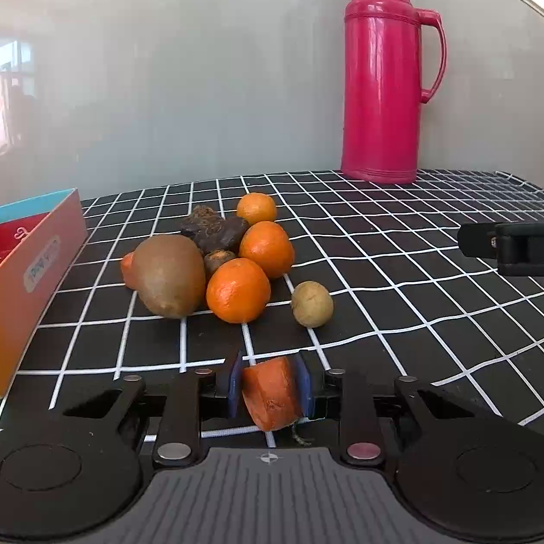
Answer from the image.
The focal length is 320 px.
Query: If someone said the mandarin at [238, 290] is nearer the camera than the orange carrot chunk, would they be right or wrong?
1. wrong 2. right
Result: 1.
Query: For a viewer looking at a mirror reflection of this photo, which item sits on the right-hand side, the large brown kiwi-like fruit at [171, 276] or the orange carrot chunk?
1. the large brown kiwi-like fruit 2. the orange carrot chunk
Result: 1.
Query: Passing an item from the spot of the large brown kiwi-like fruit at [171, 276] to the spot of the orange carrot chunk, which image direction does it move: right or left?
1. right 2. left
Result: 1.
